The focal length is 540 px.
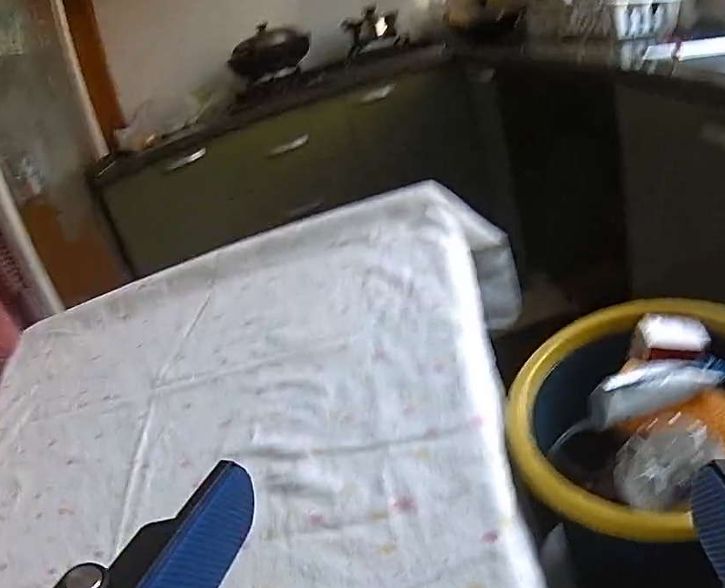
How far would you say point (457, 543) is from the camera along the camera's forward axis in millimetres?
242

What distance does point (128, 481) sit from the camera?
0.362 metres

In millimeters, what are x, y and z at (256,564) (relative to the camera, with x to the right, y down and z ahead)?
(-65, 147, 266)

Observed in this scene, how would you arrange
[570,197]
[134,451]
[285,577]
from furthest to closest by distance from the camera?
[570,197] → [134,451] → [285,577]

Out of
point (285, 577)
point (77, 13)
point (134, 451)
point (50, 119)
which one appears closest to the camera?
point (285, 577)

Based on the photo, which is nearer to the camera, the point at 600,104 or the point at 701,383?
the point at 701,383

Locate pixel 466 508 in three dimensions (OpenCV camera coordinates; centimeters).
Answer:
(5.1, 11.2, 25.9)

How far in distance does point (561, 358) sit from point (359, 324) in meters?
0.170

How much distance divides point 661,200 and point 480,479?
77.1 centimetres

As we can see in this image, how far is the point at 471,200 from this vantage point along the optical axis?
1823mm

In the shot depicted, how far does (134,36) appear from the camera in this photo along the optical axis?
1856mm

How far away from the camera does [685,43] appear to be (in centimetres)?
92.2

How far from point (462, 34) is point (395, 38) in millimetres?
242

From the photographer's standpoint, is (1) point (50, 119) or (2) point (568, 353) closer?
(2) point (568, 353)

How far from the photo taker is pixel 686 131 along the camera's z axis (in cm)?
69.4

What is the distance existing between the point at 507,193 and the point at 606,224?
569 mm

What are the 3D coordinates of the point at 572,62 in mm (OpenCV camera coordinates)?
(406, -482, 959)

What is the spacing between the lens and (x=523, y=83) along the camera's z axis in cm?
122.1

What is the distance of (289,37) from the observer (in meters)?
1.694

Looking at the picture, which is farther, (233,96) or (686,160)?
(233,96)

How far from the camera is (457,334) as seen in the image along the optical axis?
394 mm

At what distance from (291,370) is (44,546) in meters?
0.251

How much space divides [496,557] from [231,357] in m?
0.309
